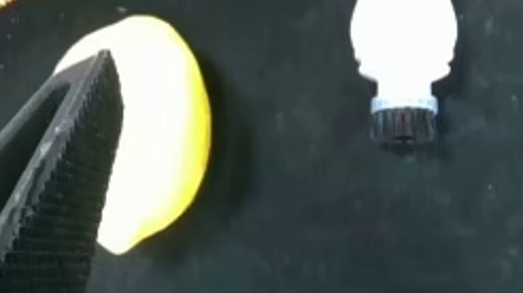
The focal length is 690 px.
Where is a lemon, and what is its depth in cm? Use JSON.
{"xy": [164, 128], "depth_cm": 24.7}
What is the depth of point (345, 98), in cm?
30.1
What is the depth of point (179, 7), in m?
0.310
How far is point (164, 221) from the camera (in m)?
0.256
